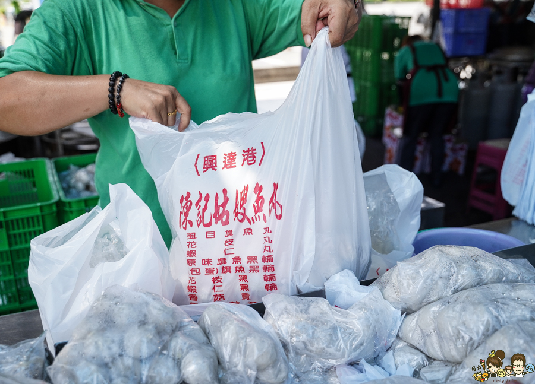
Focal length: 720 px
the frozen fish ball package at (331,329) z-depth	1.1 m
the green plastic crate at (73,203) range from camera	1.9 m
the blue plastic crate at (465,21) depth estimate	4.7 m
